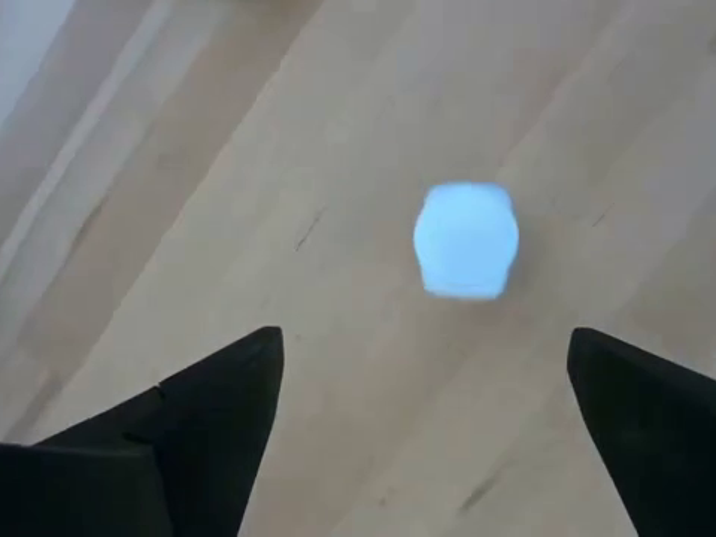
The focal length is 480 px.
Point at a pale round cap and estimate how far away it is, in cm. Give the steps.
Location: (466, 240)
Endpoints: (466, 182), (466, 299)
Apparent size = 299 − 182 = 117 px
True size ≈ 4.5 cm
Distance = focal length × true size ÷ apparent size = 480 × 4.5 ÷ 117 = 18.5 cm
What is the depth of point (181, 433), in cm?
6.5
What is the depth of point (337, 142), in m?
0.277
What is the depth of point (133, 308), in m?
0.302
